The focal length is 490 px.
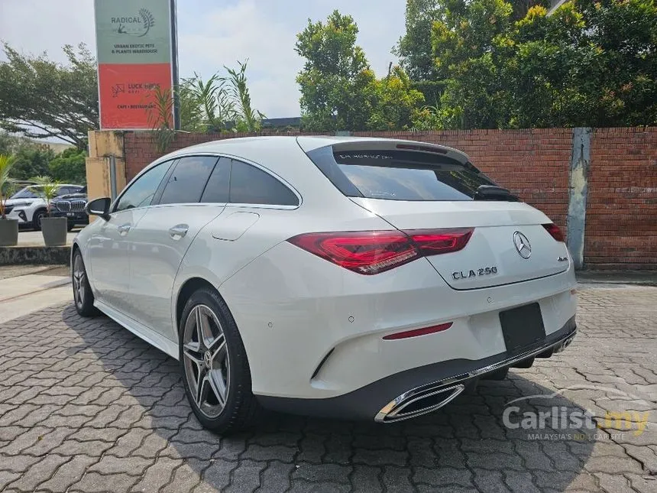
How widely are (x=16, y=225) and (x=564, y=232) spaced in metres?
9.67

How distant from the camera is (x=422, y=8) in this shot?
1297 inches

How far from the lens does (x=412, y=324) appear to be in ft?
6.35

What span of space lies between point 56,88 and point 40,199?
53.5ft

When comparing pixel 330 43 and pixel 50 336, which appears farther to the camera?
pixel 330 43

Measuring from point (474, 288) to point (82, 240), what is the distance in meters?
4.06

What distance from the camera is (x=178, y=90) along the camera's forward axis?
8.62 meters

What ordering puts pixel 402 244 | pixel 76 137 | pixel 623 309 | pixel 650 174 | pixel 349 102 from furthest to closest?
pixel 76 137 → pixel 349 102 → pixel 650 174 → pixel 623 309 → pixel 402 244

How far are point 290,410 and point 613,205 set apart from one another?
23.2 ft

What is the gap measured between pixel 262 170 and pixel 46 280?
6129 millimetres

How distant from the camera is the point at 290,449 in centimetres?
240

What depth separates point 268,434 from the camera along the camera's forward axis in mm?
2547

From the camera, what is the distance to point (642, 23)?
779 cm

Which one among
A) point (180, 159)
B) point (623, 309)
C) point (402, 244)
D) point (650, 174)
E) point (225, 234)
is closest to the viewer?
point (402, 244)

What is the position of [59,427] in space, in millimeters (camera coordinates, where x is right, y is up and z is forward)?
(-1456, -981, 2637)

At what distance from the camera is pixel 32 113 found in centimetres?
2847

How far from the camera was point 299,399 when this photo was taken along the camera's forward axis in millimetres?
2090

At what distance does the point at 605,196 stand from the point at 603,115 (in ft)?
5.57

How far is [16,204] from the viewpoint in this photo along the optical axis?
1464cm

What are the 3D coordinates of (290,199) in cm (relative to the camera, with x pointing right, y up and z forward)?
(-18, 23, 235)

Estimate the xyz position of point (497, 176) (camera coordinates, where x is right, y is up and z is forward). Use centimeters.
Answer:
(261, 108, 751)

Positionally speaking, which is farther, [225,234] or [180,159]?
[180,159]

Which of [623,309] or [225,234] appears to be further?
[623,309]
